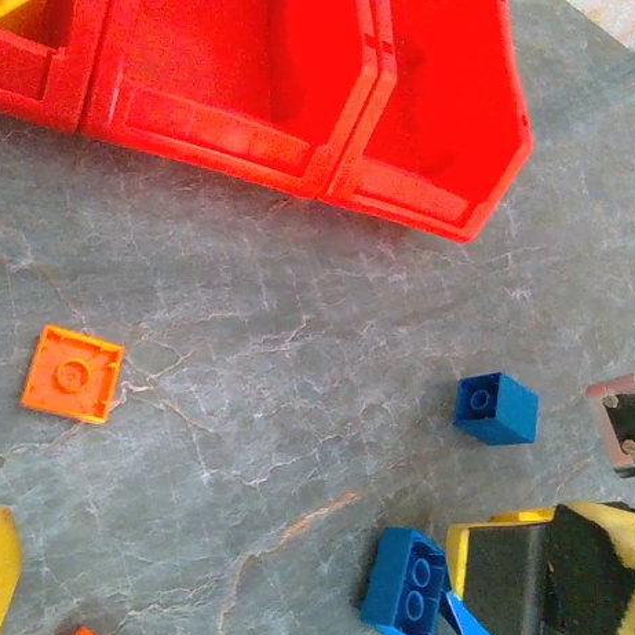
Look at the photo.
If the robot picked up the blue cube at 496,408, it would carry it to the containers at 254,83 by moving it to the left in the frame.
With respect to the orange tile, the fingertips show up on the right side of the frame.
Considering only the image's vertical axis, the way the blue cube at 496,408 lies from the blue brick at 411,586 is up.
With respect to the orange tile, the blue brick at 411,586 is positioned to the right in the frame.
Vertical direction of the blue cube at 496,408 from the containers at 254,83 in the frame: down
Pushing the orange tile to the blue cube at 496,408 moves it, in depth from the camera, farther
